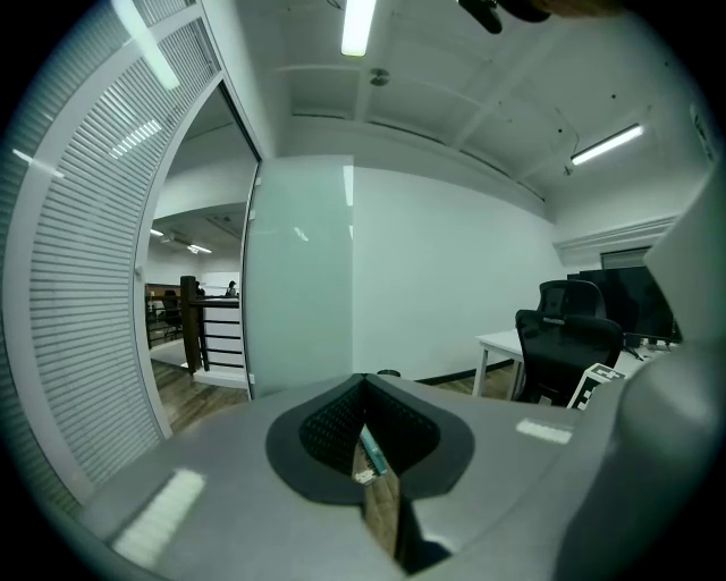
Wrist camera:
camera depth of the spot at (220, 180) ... 155 cm
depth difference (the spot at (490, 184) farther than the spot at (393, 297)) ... 31 cm
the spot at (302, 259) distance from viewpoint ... 127 cm
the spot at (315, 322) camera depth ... 127 cm
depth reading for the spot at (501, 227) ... 193 cm
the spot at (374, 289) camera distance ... 164 cm
